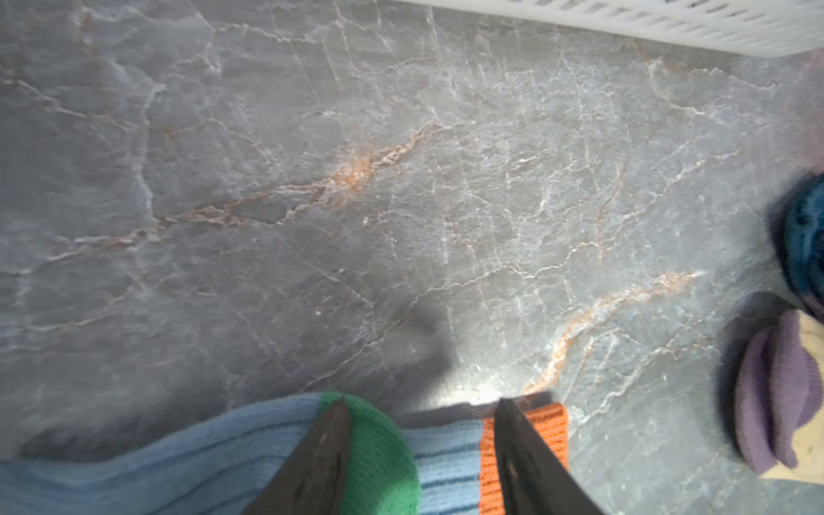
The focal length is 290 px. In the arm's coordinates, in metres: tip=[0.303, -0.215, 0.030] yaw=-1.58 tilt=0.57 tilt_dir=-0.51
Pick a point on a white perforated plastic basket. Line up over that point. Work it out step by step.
White perforated plastic basket: pixel (756, 27)
Spot straight below the gripper: (404, 397)
Error right in the picture ~ 0.143 m
Error up in the picture ~ 0.138 m
Picture right, in the arm's axes = (cos(yaw), sin(yaw)) = (cos(-1.58), sin(-1.58)) = (-0.009, -1.000)
Picture up, in the arm's axes = (-sin(yaw), cos(yaw)) = (1.000, -0.009)
Move = error right * picture right + error up * picture up = 0.143 * (-0.009, -1.000) + 0.138 * (1.000, -0.009) = (0.137, -0.144) m
New position = tip + move = (0.303, -0.215) + (0.137, -0.144) = (0.440, -0.359) m
Length of the move = sqrt(0.137**2 + (-0.144)**2) = 0.199 m
Already lined up (within 0.02 m)? 0.199 >= 0.02, so no
